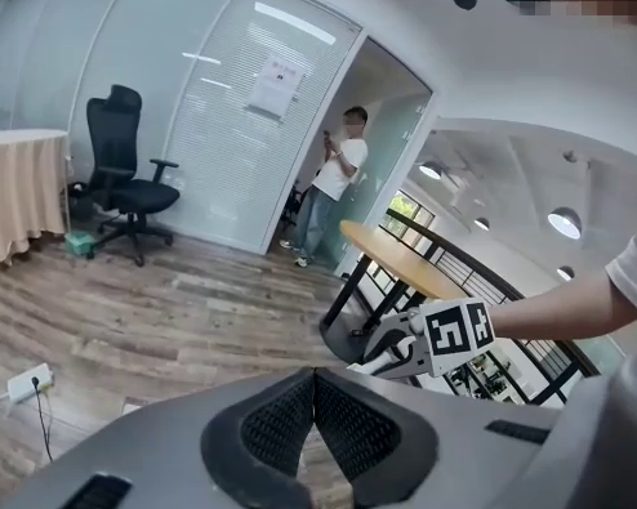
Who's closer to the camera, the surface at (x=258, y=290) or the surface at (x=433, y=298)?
The surface at (x=433, y=298).
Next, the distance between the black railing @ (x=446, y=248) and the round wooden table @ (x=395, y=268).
~1.00 m.
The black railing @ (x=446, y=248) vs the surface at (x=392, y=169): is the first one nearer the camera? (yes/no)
Yes.
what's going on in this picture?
a tilted wide-angle view from a gripper shows an office space with a wood-look floor, where someone in a white t-shirt stands in a doorway looking at a phone while another person's arm reaches in from the right.
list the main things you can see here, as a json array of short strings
["office chair", "table with a cloth", "green box", "glass wall", "paper sign", "person standing in a doorway", "round wooden table", "black railing", "ceiling lamps", "power strip", "gripper jaws", "arm with a black and white marker"]
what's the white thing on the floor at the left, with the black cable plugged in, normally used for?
powering electrical devices
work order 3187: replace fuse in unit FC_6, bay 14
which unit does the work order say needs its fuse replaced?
the work order says it's unit FC_6.
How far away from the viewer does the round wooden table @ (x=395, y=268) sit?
~0.77 m.
